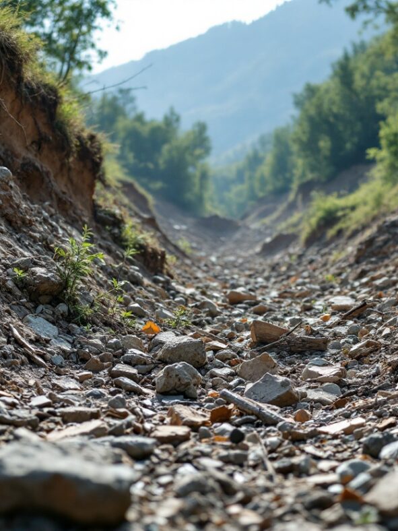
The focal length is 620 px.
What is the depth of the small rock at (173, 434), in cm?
346.9
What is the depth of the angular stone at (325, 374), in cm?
509.4
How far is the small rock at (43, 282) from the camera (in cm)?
557.8
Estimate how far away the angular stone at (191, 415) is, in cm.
384.0
